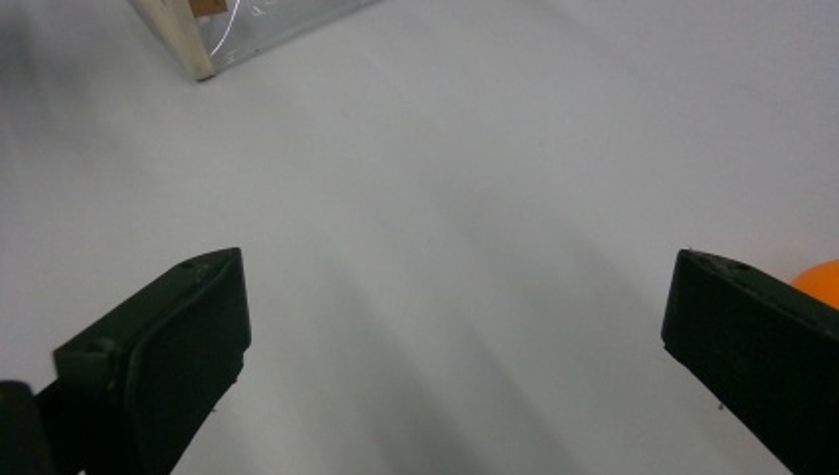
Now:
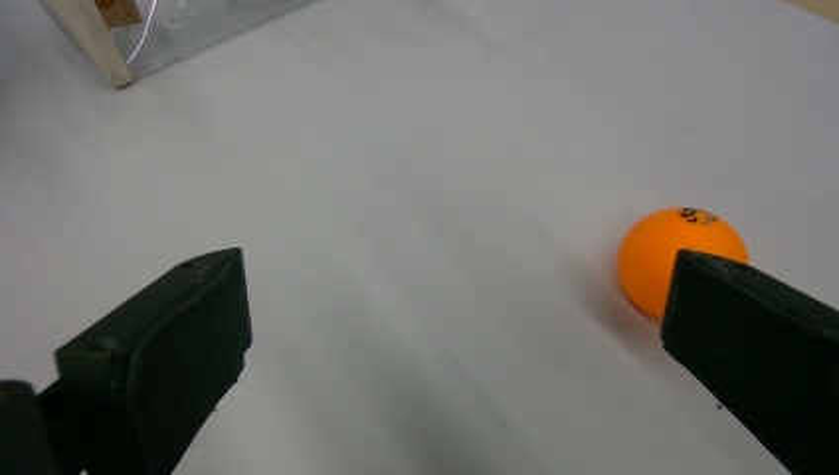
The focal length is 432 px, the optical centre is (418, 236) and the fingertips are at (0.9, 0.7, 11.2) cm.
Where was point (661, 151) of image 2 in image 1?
[802, 176]
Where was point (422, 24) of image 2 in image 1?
[520, 21]
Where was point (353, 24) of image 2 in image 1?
[444, 18]
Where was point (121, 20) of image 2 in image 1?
[208, 9]
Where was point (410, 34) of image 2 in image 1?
[508, 32]
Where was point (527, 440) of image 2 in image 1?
out of view
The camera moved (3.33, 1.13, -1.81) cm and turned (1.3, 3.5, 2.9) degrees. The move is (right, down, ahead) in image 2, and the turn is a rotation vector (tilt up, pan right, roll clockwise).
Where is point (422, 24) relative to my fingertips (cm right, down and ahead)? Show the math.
Same point in image 1: (520, 21)
Lens distortion: small
Corrected for the turn = (520, 21) rotated by (-1.3, -3.5, -2.9) degrees = (481, 31)
Parallax in x = 481 - 422 = 59 px
Pixels from centre = 481 - 418 = 63 px
Depth = (focal length * move right - pixels from centre * move ahead) / parallax = (432 * 3.33 - 63 * (-1.81)) / 59 = (1438.56 - (-114.03)) / 59 = 1552.59 / 59 = 26.3 cm
Right of the camera = (x - centre x) * depth / focal length = (422 - 418) * 26.3 / 432 = 0.2 cm
Down from the camera = (y - centre y) * depth / focal length = (24 - 236) * 26.3 / 432 = -12.9 cm
From the fingertips = (right, down, depth) - fingertips = (0.2, -12.9, 26.3) - (0.9, 0.7, 11.2) = (-0.7, -13.6, 15.1) cm
Between the fingers? no
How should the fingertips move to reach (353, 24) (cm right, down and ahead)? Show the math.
Same point in image 1: (444, 18)
Lens distortion: small
Corrected for the turn = (444, 18) rotated by (-1.3, -3.5, -2.9) degrees = (407, 30)
Parallax in x = 407 - 353 = 54 px
Pixels from centre = 407 - 418 = -11 px
Depth = (focal length * move right - pixels from centre * move ahead) / parallax = (432 * 3.33 - (-11) * (-1.81)) / 54 = (1438.56 - 19.91) / 54 = 1418.65 / 54 = 26.3 cm
Right of the camera = (x - centre x) * depth / focal length = (353 - 418) * 26.3 / 432 = -4.0 cm
Down from the camera = (y - centre y) * depth / focal length = (24 - 236) * 26.3 / 432 = -12.9 cm
From the fingertips = (right, down, depth) - fingertips = (-4.0, -12.9, 26.3) - (0.9, 0.7, 11.2) = (-4.9, -13.6, 15.1) cm
Between the fingers? no
